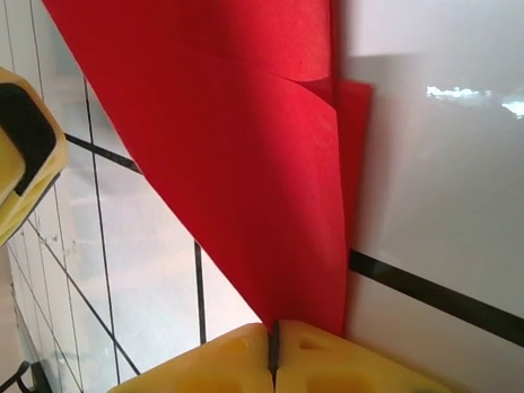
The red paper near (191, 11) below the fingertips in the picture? no
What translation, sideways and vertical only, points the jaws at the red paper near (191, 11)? left by 0.016 m and up by 0.064 m
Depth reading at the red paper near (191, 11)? 0.086 m
